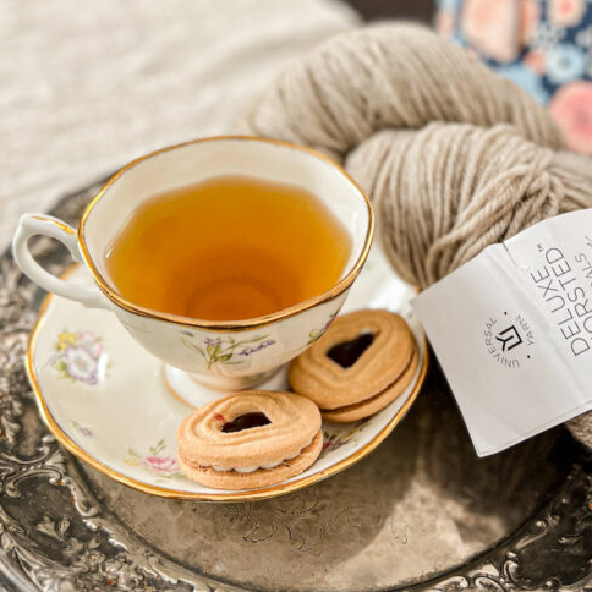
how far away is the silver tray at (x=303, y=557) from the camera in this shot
43.2 centimeters.
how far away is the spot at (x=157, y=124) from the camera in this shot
67.0 centimeters.
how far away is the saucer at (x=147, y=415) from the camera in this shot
46.5 centimeters.
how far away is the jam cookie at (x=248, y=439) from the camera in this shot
43.3 centimeters.
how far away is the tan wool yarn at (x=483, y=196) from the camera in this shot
46.8 centimeters.
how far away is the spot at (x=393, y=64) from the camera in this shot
51.9 centimeters.
